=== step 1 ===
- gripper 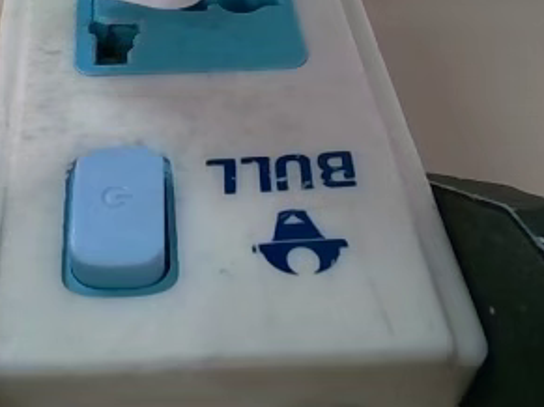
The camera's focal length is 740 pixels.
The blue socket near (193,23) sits 103 mm from the camera.
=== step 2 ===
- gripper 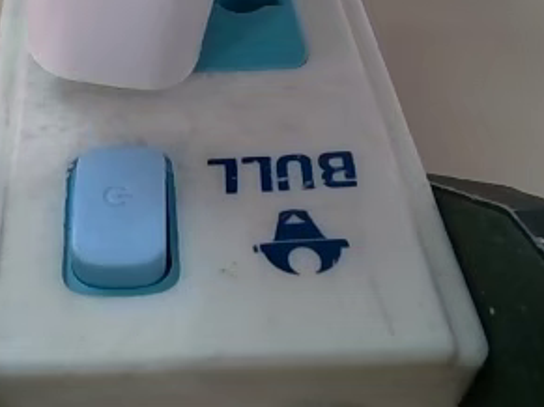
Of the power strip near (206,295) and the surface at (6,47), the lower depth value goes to the power strip near (206,295).
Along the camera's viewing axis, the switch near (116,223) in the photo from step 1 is 79 mm out.
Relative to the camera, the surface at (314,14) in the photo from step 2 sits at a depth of 111 mm.
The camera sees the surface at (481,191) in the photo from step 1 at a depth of 90 mm.
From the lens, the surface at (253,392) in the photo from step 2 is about 80 mm away.
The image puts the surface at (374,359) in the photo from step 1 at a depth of 77 mm.
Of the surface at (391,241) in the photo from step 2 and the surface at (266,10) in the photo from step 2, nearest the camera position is the surface at (391,241) in the photo from step 2.
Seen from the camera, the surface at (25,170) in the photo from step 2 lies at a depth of 87 mm.
